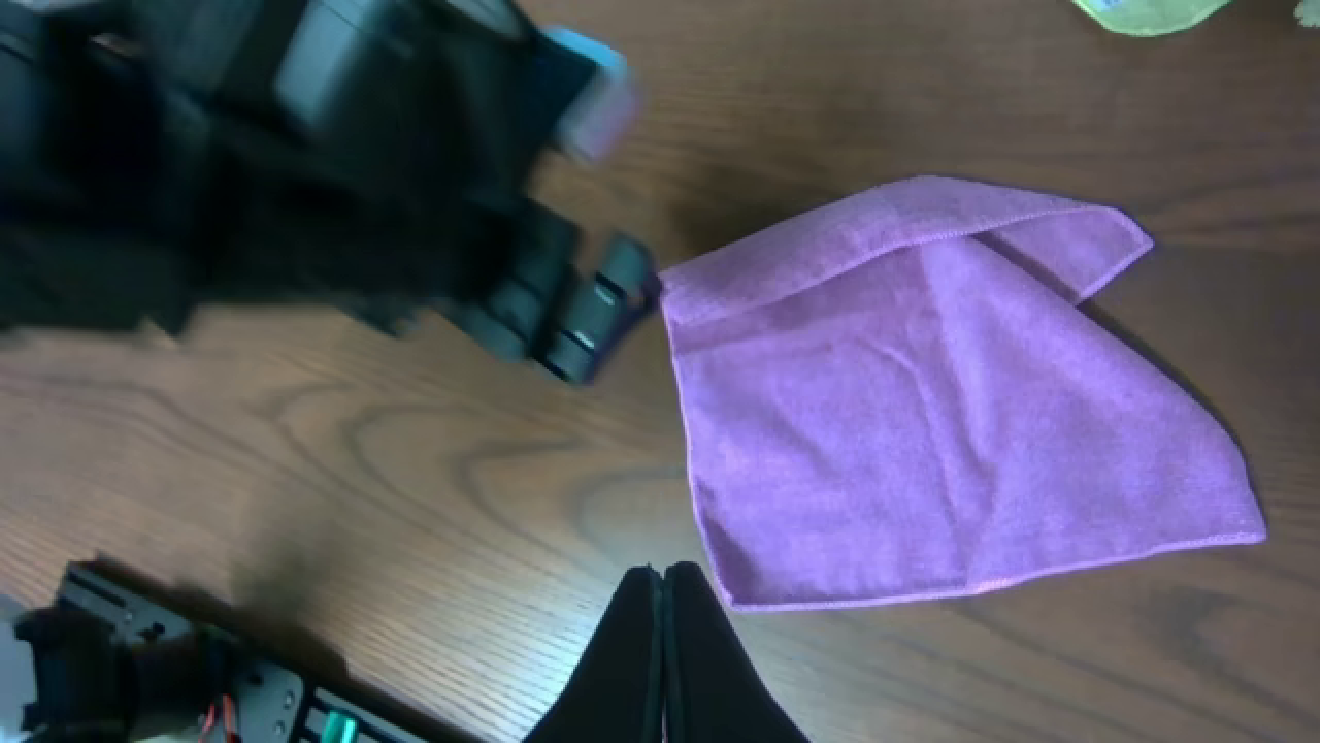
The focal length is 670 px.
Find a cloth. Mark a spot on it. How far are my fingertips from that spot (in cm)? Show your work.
Where the fingertips would meet: at (652, 614), depth ≈ 9.5 cm
Cloth: at (945, 450), depth ≈ 37.6 cm
Forward = object depth − fingertip depth = 37.6 − 9.5 = 28.1 cm
Right of the fingertips ≈ 16.4 cm
Down from the fingertips ≈ 1.2 cm
Total distance = √(forward² + right² + down²) = √(28.1² + 16.4² + 1.2²) = 32.6 cm
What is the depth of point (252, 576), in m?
0.527
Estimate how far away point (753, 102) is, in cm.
47.6
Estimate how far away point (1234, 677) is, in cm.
30.8
